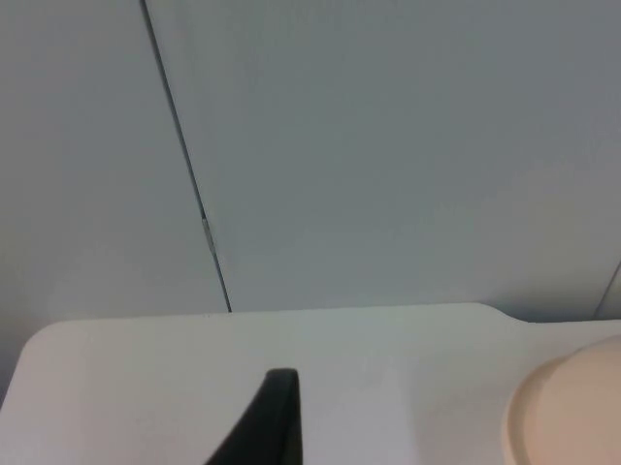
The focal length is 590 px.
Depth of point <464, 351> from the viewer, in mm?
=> 592 millimeters.
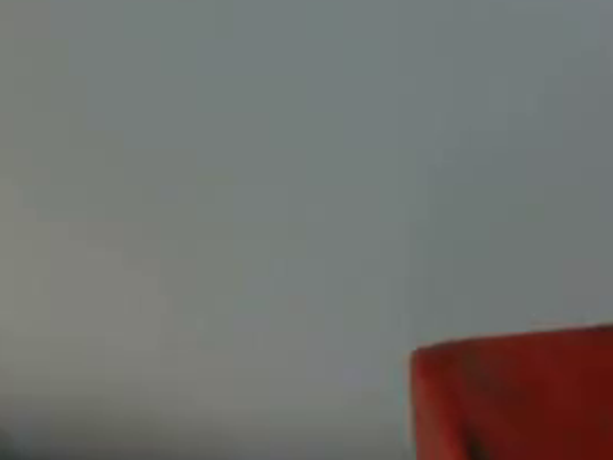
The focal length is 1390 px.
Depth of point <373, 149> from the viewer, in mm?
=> 428 millimeters.
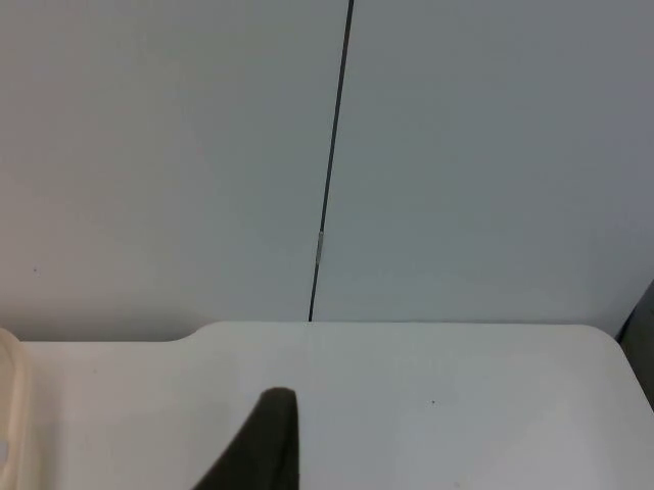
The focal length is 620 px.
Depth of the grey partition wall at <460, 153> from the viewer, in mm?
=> 574 millimeters.
